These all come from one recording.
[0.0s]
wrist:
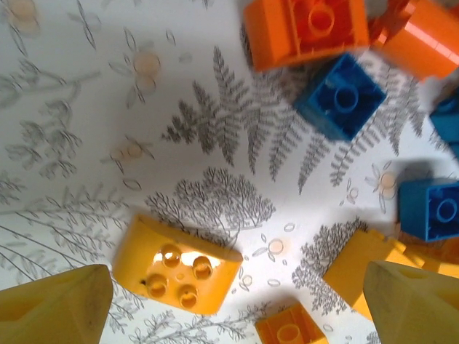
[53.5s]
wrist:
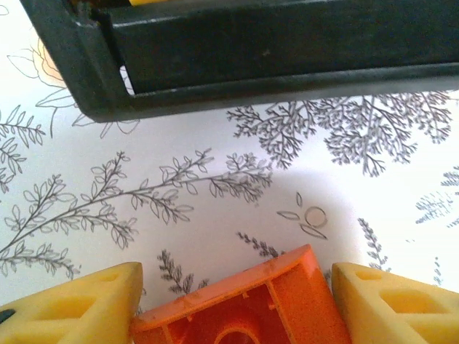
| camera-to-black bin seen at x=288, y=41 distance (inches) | 2.7 |
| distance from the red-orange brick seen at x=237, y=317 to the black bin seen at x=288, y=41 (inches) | 2.9 |
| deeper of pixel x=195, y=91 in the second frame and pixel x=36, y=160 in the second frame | pixel x=36, y=160 in the second frame |
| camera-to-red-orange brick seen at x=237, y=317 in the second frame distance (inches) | 3.1 |
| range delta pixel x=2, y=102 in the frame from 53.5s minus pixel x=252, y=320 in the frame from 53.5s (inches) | 1.4 |
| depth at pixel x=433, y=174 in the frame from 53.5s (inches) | 3.9 |
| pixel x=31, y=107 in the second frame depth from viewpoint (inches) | 4.4 |
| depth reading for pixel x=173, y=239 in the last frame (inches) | 4.0 |
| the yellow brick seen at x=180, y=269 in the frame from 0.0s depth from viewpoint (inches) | 5.4 |
